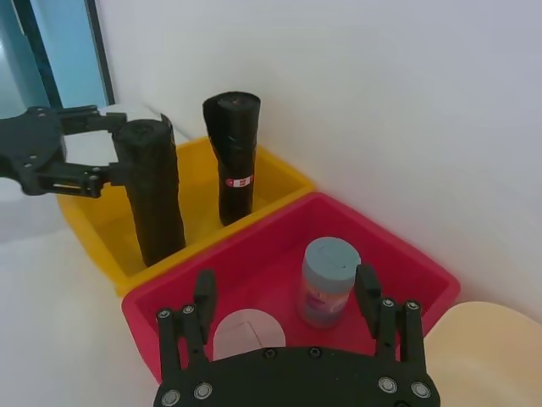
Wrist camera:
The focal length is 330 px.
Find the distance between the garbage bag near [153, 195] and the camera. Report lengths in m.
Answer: 0.292m.
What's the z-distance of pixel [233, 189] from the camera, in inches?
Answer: 15.2in.
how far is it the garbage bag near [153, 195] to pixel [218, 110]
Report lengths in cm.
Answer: 9.8cm.
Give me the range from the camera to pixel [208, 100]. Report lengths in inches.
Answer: 12.9in.
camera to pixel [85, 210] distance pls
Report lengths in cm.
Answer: 38.8cm.
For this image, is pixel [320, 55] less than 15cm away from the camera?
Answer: No.
